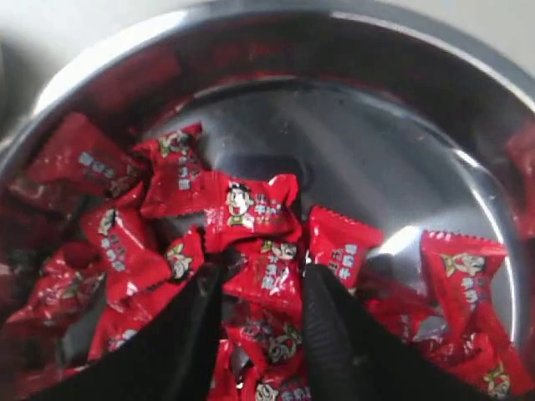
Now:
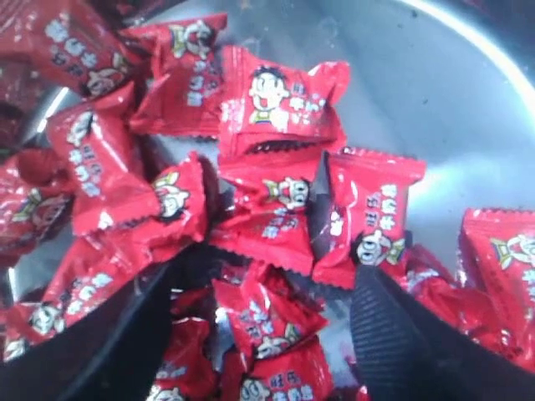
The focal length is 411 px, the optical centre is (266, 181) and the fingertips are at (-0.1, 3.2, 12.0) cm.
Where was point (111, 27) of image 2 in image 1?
[123, 148]
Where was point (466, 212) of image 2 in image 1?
[424, 233]
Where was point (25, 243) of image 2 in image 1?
[72, 315]
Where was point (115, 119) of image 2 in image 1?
[132, 212]
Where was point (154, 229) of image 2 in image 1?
[168, 289]
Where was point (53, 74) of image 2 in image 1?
[84, 187]
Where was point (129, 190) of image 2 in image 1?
[147, 262]
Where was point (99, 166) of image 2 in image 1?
[123, 248]
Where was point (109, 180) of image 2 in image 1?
[131, 257]
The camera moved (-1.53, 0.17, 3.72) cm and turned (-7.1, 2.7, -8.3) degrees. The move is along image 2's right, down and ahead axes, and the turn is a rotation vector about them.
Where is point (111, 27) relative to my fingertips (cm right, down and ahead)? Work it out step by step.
Match in image 1: (123, 148)
Lens distortion: small
Corrected for the turn = (123, 148) rotated by (7.1, -2.7, 8.3) degrees = (108, 72)
Shift in y = 72 - 27 = 45 px
Pixels from centre = 72 - 181 = -109 px
Depth = (focal length * move down - pixels from centre * move ahead) / shift = (411 * 0.17 - (-109) * 3.72) / 45 = (69.87 - (-405.48)) / 45 = 475.35 / 45 = 10.6 cm
Right of the camera = (x - centre x) * depth / focal length = (111 - 266) * 10.6 / 411 = -4.0 cm
Down from the camera = (y - centre y) * depth / focal length = (27 - 181) * 10.6 / 411 = -4.0 cm
From the fingertips = (right, down, depth) - fingertips = (-4.0, -4.0, 10.6) - (-0.1, 3.2, 12.0) = (-3.9, -7.2, -1.4) cm
Between the fingers? no
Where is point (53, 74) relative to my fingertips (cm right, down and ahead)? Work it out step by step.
Match in image 1: (84, 187)
Lens distortion: small
Corrected for the turn = (84, 187) rotated by (7.1, -2.7, 8.3) degrees = (63, 107)
Shift in y = 107 - 74 = 33 px
Pixels from centre = 107 - 181 = -74 px
Depth = (focal length * move down - pixels from centre * move ahead) / shift = (411 * 0.17 - (-74) * 3.72) / 33 = (69.87 - (-275.28)) / 33 = 345.15 / 33 = 10.5 cm
Right of the camera = (x - centre x) * depth / focal length = (53 - 266) * 10.5 / 411 = -5.4 cm
Down from the camera = (y - centre y) * depth / focal length = (74 - 181) * 10.5 / 411 = -2.7 cm
From the fingertips = (right, down, depth) - fingertips = (-5.4, -2.7, 10.5) - (-0.1, 3.2, 12.0) = (-5.3, -5.9, -1.5) cm
Between the fingers? no
